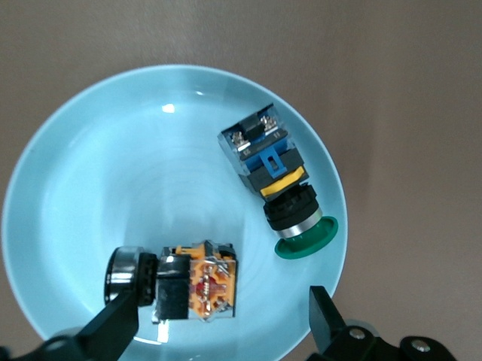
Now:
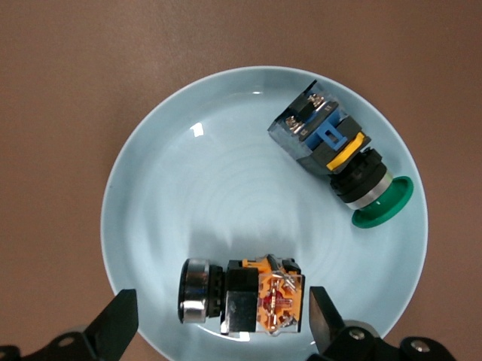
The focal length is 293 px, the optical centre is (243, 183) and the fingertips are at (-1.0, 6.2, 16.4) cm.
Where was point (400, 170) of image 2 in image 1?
[330, 210]
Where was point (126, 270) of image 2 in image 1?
[32, 253]
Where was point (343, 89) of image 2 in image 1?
[300, 121]
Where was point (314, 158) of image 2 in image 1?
[250, 180]
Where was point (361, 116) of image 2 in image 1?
[307, 152]
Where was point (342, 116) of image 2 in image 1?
[289, 146]
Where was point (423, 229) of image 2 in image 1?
[337, 270]
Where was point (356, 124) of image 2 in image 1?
[300, 158]
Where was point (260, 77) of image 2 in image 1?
[224, 82]
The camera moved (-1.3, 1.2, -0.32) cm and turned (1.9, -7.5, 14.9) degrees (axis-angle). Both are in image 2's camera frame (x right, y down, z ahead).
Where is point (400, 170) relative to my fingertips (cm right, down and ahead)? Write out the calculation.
Match in image 1: (330, 210)
Lens distortion: small
With the camera's turn undone = (330, 210) rotated by (-1.9, 7.5, -14.9) degrees = (379, 192)
Disparity in y = 192 - 170 = 22 px
Pixels from centre = 192 - 183 = 9 px
Depth = (focal length * move down - pixels from centre * move ahead) / disparity = (293 * 1.2 - 9 * (-0.32)) / 22 = (351.6 - (-2.88)) / 22 = 354.48 / 22 = 16.1 cm
Right of the camera = (x - centre x) * depth / focal length = (400 - 243) * 16.1 / 293 = 8.6 cm
Down from the camera = (y - centre y) * depth / focal length = (170 - 183) * 16.1 / 293 = -0.7 cm
From the fingertips = (right, down, depth) - fingertips = (8.6, -0.7, 16.1) - (-1.0, 6.2, 16.4) = (9.6, -6.9, -0.3) cm
Would closing now pinch that exact spot? no
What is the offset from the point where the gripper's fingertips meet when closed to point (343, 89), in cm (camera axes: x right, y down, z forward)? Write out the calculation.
Match in image 1: (300, 121)
Lens distortion: small
With the camera's turn undone = (300, 121) rotated by (-1.9, 7.5, -14.9) degrees = (323, 111)
Disparity in y = 111 - 89 = 22 px
Pixels from centre = 111 - 183 = -72 px
Depth = (focal length * move down - pixels from centre * move ahead) / disparity = (293 * 1.2 - (-72) * (-0.32)) / 22 = (351.6 - 23.04) / 22 = 328.56 / 22 = 14.9 cm
Right of the camera = (x - centre x) * depth / focal length = (343 - 243) * 14.9 / 293 = 5.1 cm
Down from the camera = (y - centre y) * depth / focal length = (89 - 183) * 14.9 / 293 = -4.8 cm
From the fingertips = (right, down, depth) - fingertips = (5.1, -4.8, 14.9) - (-1.0, 6.2, 16.4) = (6.1, -11.0, -1.5) cm
Would closing now pinch that exact spot? no
